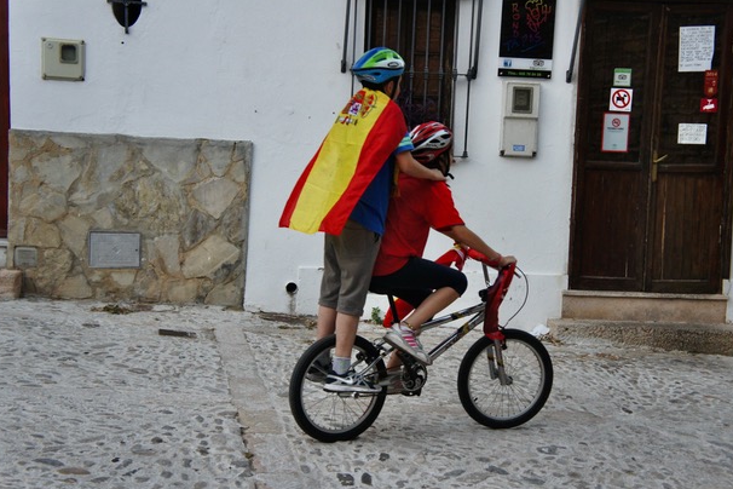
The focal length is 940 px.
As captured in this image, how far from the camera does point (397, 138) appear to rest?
173 inches

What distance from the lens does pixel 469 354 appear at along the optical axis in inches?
187

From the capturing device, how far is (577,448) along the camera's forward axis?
4685 millimetres

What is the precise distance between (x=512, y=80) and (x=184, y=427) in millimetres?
3961

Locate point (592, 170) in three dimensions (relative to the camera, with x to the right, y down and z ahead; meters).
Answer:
(1.78, -0.59, 7.40)

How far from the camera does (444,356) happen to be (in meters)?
6.51

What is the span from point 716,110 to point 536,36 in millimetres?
1548

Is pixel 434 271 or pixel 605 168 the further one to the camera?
pixel 605 168

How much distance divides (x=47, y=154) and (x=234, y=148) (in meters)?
1.39

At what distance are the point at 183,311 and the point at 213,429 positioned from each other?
2.63 m

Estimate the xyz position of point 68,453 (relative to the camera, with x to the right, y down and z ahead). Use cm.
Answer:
(-131, 92, 413)

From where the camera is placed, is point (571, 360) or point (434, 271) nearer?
point (434, 271)

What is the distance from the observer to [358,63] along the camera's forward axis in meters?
4.50

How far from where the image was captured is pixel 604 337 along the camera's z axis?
23.6ft

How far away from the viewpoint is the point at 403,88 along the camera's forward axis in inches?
284

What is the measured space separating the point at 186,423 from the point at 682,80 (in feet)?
15.9

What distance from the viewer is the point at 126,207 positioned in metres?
7.14

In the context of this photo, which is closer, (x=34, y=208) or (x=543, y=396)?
(x=543, y=396)

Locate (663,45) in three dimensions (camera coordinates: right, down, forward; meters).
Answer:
(2.32, -1.55, 7.31)

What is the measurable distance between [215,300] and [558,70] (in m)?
3.20

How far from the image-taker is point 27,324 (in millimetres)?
6285
